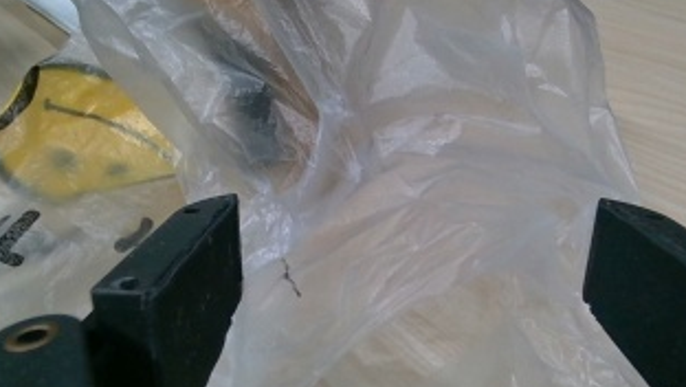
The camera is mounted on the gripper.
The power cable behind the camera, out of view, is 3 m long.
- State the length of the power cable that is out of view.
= 3 m
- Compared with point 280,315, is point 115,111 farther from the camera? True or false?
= true
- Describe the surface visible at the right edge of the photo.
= It is a pale surface with a light wood grain.
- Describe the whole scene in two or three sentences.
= Crumpled, translucent plastic fills most of the view, with a yellow printed area and black markings on the left. Two black gripper fingers reach in from the lower left and the right. A pale, wood-grained surface shows at the right.
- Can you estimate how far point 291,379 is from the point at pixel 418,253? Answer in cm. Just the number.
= 7.4
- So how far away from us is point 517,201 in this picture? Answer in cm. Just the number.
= 22.4
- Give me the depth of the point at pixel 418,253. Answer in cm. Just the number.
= 21.1
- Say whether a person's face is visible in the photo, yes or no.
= No, there is no person's face in view.
